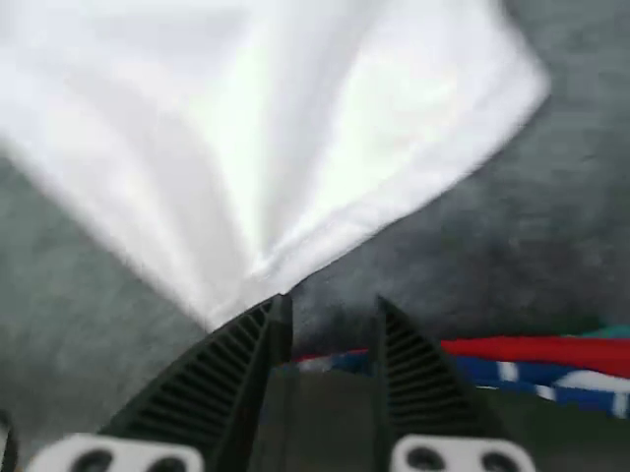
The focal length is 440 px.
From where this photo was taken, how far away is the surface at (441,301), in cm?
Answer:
18.6
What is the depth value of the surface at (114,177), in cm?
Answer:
17.0
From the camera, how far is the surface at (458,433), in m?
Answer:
0.081
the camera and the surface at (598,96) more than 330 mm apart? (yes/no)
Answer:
No.
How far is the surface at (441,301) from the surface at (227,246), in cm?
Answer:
9.1
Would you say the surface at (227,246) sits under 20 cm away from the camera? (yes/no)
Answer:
Yes.
